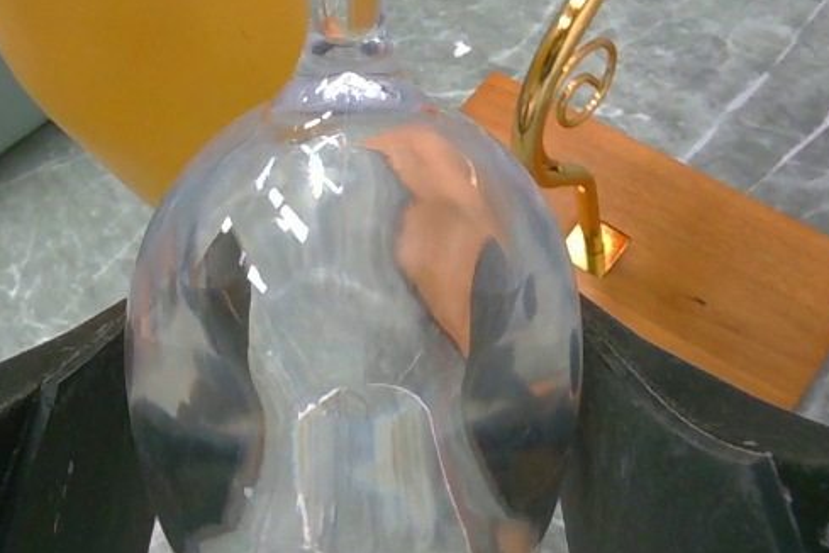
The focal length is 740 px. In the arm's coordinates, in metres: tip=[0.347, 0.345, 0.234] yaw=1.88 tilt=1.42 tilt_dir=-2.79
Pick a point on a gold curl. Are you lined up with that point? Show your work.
Gold curl: pixel (551, 87)
Spot straight below the gripper: (364, 295)
Offset right in the image ≈ 0.043 m
Offset up in the image ≈ 0.081 m
Image right, in the arm's axes = (cos(yaw), sin(yaw)) = (cos(1.88), sin(1.88)) = (-0.304, 0.953)
Image up, in the arm's axes = (-sin(yaw), cos(yaw)) = (-0.953, -0.304)
Move = offset right × image right + offset up × image up = 0.043 × (-0.304, 0.953) + 0.081 × (-0.953, -0.304) = (-0.090, 0.016) m
Target = tip + move = (0.347, 0.345) + (-0.090, 0.016) = (0.257, 0.361) m
Length of the move = √((-0.090)² + 0.016²) = 0.091 m
Lined up (within 0.02 m)? 0.091 ≥ 0.02, so no
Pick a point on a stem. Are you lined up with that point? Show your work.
Stem: pixel (346, 36)
Spot straight below the gripper: (364, 295)
Offset right in the image ≈ 0.018 m (measured parallel to the ground, though from here the point appears left of the landing spot)
Offset up in the image ≈ 0.008 m
Image right, in the arm's axes = (cos(yaw), sin(yaw)) = (cos(1.88), sin(1.88)) = (-0.304, 0.953)
Image up, in the arm's axes = (-sin(yaw), cos(yaw)) = (-0.953, -0.304)
Move = offset right × image right + offset up × image up = 0.018 × (-0.304, 0.953) + 0.008 × (-0.953, -0.304) = (-0.013, 0.015) m
Target = tip + move = (0.347, 0.345) + (-0.013, 0.015) = (0.334, 0.360) m
Length of the move = √((-0.013)² + 0.015²) = 0.01985 m
Lined up (within 0.02 m)? 0.01985 < 0.02, so yes
